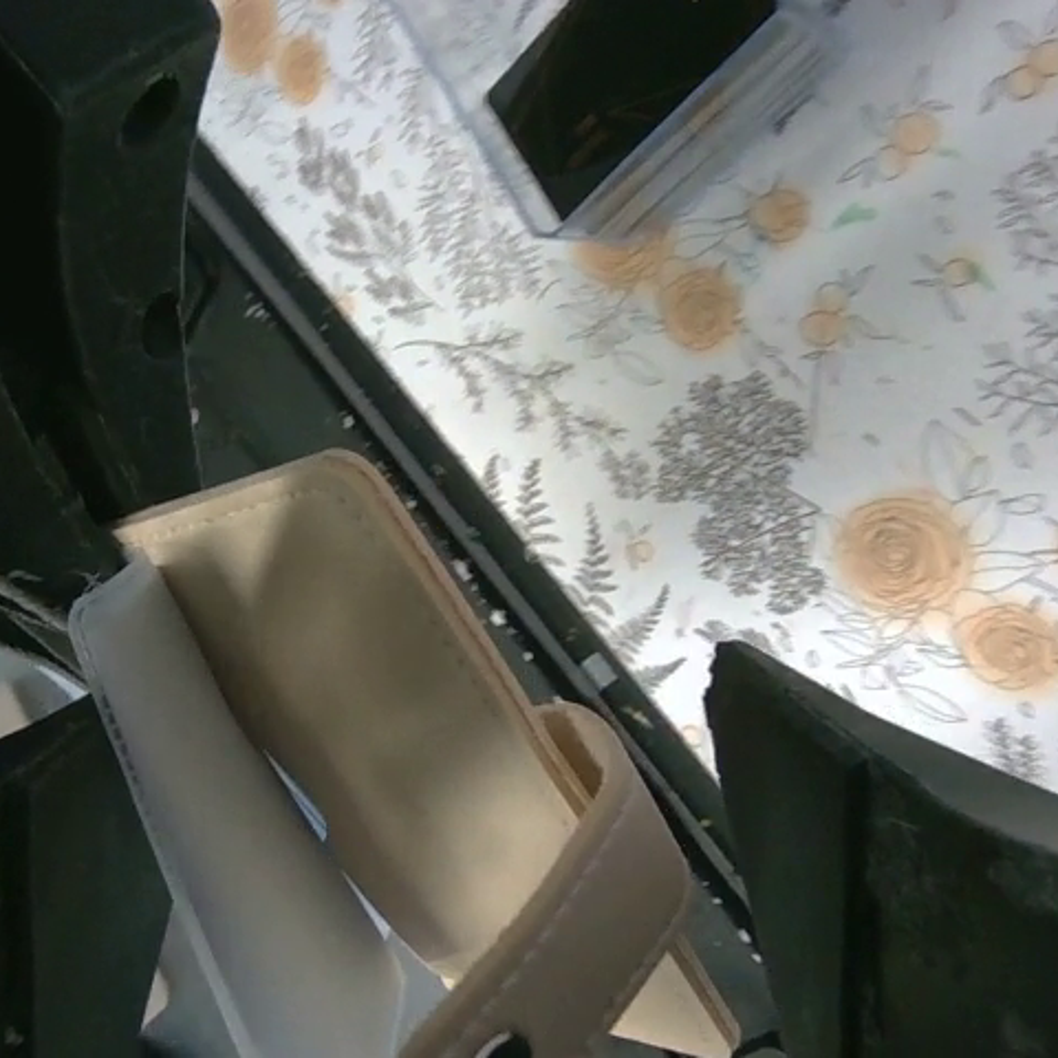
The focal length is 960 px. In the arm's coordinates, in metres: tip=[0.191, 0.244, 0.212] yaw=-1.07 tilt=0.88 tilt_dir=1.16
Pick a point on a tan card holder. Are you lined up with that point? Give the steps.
Tan card holder: pixel (503, 847)
Where the gripper would land if lowered straight down: (457, 657)
Offset right in the image ≈ 0.025 m
Offset up in the image ≈ -0.013 m
Image right, in the arm's axes = (cos(yaw), sin(yaw)) = (cos(-1.07), sin(-1.07)) = (0.480, -0.877)
Image up, in the arm's axes = (-sin(yaw), cos(yaw)) = (0.877, 0.480)
Move = offset right * image right + offset up * image up = 0.025 * (0.480, -0.877) + (-0.013) * (0.877, 0.480) = (0.001, -0.028) m
Goal = tip + move = (0.191, 0.244) + (0.001, -0.028) = (0.192, 0.216) m
Distance to move = sqrt(0.001^2 + (-0.028)^2) = 0.028 m
Lined up (within 0.02 m)? 0.028 >= 0.02, so no
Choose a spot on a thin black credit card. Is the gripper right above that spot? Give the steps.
Thin black credit card: pixel (620, 60)
Where the gripper would land if lowered straight down: (457, 657)
Offset right in the image ≈ -0.059 m (measured parallel to the ground, though from here the point appears right of the landing spot)
Offset up in the image ≈ 0.127 m
Image right, in the arm's axes = (cos(yaw), sin(yaw)) = (cos(-1.07), sin(-1.07)) = (0.480, -0.877)
Image up, in the arm's axes = (-sin(yaw), cos(yaw)) = (0.877, 0.480)
Move = offset right * image right + offset up * image up = -0.059 * (0.480, -0.877) + 0.127 * (0.877, 0.480) = (0.083, 0.113) m
Goal = tip + move = (0.191, 0.244) + (0.083, 0.113) = (0.274, 0.357) m
Distance to move = sqrt(0.083^2 + 0.113^2) = 0.140 m
Lined up (within 0.02 m)? 0.140 >= 0.02, so no
